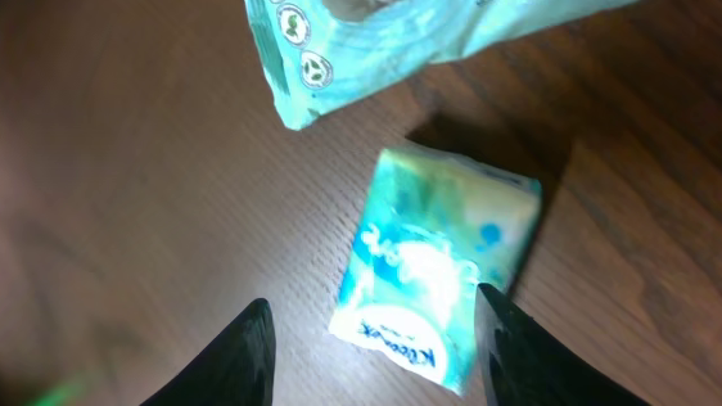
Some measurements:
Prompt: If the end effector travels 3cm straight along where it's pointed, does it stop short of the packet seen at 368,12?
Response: Yes.

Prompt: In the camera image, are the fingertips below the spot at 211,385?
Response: No.

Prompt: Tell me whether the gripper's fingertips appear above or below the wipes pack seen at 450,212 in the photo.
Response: Below.

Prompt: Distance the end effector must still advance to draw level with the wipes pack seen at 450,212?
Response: 3.8cm.

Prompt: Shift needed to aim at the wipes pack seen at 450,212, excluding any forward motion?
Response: Right: 2.7cm / up: 0.8cm.

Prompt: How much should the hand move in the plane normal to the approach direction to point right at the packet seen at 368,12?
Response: Right: 0.2cm / up: 6.3cm.

